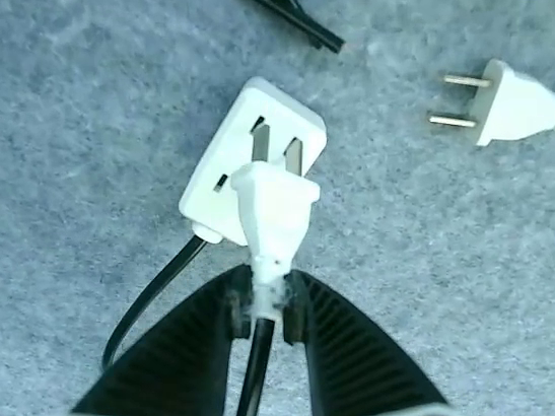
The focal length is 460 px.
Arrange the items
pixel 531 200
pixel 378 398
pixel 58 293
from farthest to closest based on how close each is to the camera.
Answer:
pixel 58 293 → pixel 531 200 → pixel 378 398

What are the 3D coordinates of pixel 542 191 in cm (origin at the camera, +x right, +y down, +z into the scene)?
(9.1, -0.6, 15.3)

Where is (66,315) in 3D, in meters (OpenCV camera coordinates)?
(-0.095, 0.048, 0.213)

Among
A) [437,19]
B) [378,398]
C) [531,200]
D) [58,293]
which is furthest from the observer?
[58,293]

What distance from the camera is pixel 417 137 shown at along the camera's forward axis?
0.482 feet

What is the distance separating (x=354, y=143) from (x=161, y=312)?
0.382 feet

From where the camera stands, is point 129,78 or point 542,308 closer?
point 129,78

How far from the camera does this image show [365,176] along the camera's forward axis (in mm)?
156

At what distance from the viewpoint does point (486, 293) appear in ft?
0.591

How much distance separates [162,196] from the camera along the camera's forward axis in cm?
17.0

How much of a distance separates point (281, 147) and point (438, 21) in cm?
5.7

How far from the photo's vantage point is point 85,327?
21.7 cm

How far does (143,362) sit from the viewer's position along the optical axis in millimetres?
92

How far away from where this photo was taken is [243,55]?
0.138 meters

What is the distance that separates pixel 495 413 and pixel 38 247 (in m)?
0.224

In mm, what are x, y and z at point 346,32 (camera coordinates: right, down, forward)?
(20, -51, 131)

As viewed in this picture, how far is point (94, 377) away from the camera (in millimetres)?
240

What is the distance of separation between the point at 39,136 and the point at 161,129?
0.143 feet

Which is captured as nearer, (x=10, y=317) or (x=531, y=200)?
(x=531, y=200)

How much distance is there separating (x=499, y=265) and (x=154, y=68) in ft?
0.466

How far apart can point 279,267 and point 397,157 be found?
57 millimetres

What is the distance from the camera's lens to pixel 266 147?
131 mm

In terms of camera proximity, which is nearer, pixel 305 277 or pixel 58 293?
pixel 305 277
